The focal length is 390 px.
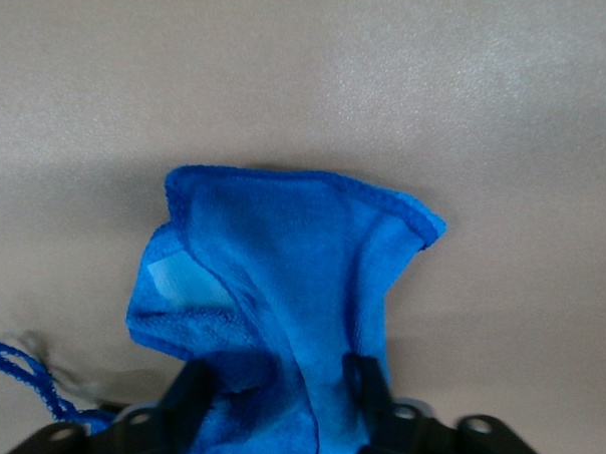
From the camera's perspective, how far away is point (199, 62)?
0.142 meters

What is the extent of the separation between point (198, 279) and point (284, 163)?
53 millimetres

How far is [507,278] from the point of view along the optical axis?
0.497 ft

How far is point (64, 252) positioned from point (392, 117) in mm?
143

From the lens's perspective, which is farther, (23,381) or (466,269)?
(23,381)

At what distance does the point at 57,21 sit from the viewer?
0.142 metres

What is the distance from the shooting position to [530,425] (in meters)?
0.165

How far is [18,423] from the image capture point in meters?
0.183

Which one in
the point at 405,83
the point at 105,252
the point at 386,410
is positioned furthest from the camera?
the point at 105,252

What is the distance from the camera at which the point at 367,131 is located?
143 millimetres

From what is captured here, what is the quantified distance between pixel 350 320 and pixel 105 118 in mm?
119

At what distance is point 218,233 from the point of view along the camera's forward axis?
13.0 centimetres

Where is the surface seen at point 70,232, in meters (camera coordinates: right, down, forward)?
(-0.095, 0.002, 0.160)

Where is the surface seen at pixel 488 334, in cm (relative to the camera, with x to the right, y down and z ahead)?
(7.6, 4.4, 15.7)

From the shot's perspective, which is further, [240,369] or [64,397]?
[64,397]

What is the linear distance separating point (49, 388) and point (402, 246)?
16.9 cm

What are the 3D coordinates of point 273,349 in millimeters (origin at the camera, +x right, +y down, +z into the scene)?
(-11, 44, 138)

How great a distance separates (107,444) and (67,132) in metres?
0.113

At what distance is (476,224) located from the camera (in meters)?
0.148

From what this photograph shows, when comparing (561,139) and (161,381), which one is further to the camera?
(161,381)

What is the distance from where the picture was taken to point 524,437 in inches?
6.58

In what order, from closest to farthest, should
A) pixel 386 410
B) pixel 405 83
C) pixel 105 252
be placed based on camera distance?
pixel 386 410, pixel 405 83, pixel 105 252

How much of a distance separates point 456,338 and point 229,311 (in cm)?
9.3
